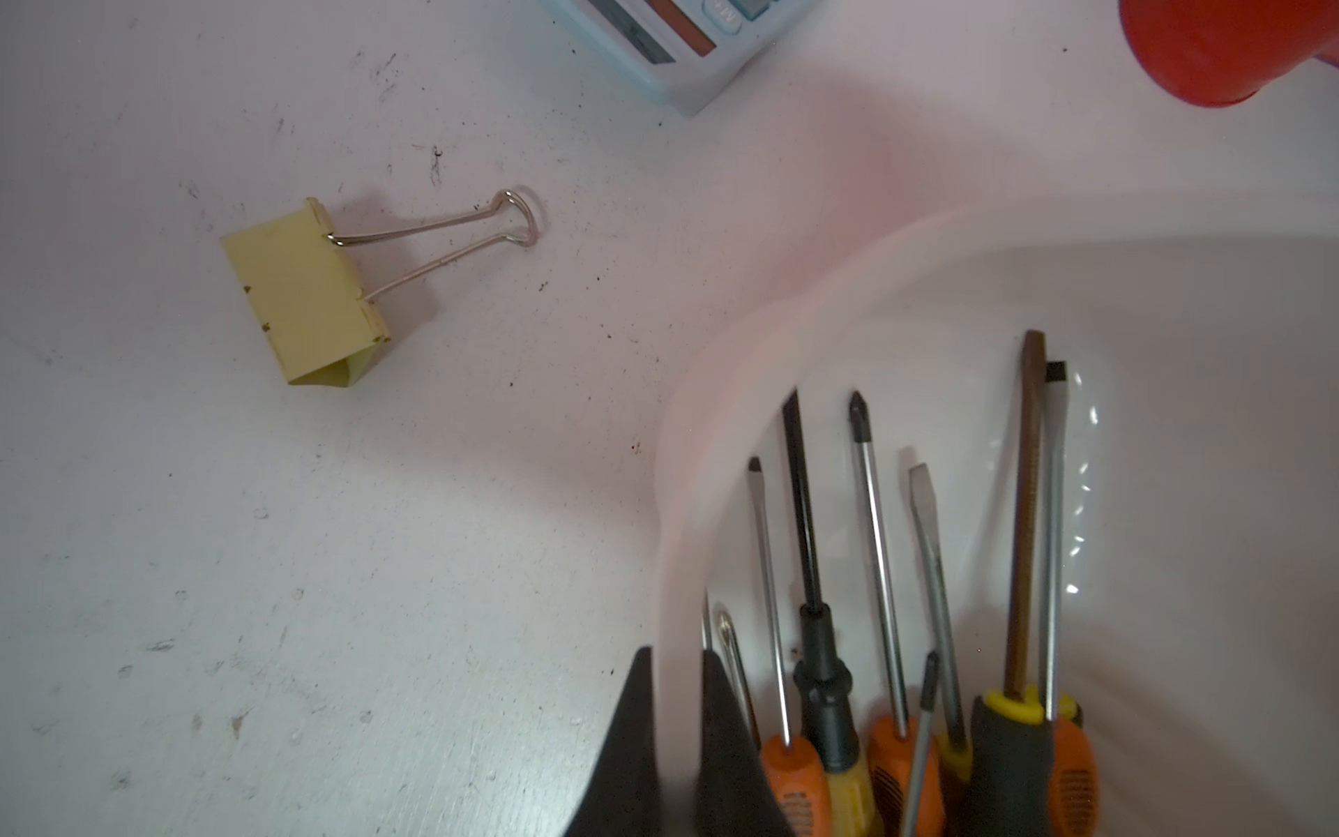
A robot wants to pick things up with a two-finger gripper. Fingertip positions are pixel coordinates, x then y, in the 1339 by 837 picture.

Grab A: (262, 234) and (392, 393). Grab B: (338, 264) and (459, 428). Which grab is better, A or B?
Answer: A

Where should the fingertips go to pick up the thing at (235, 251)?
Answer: [[390, 213], [441, 322]]

